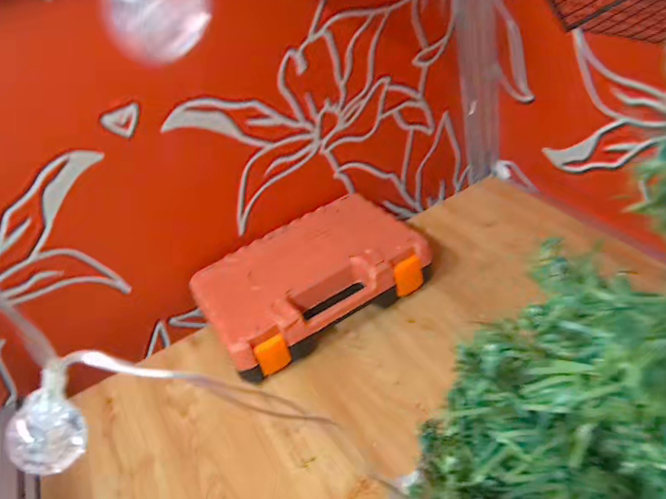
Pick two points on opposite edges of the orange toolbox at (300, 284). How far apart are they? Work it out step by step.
Physical span ≈ 26.5 cm
Edges: (217, 334), (404, 223)
Span in pixels = √((404 − 217)² + (334 − 223)²) = 217 px
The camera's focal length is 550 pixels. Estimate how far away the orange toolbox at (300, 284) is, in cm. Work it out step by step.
Distance = focal length × physical span / span in pixels = 550 × 26.5 / 217 = 67.2 cm
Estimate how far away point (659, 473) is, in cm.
15.1
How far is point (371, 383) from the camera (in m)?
0.593
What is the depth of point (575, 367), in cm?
17.6
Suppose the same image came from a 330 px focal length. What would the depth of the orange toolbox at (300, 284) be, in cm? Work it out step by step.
Distance = focal length × physical span / span in pixels = 330 × 26.5 / 217 = 40.3 cm
